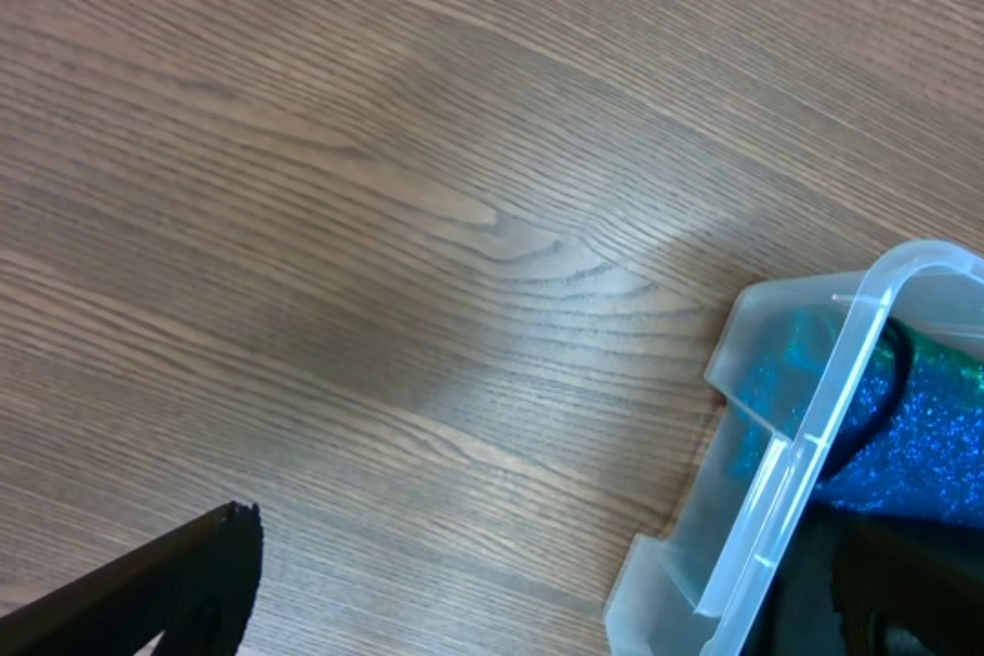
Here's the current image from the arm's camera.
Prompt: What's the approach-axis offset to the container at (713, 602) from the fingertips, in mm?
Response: 95 mm.

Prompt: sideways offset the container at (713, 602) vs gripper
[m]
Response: Right 0.068 m.

